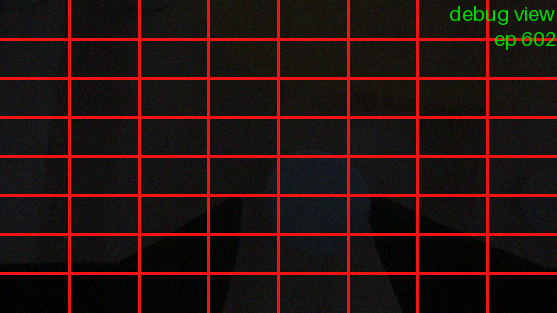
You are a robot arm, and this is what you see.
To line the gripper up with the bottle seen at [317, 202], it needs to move 2 mm to the right.
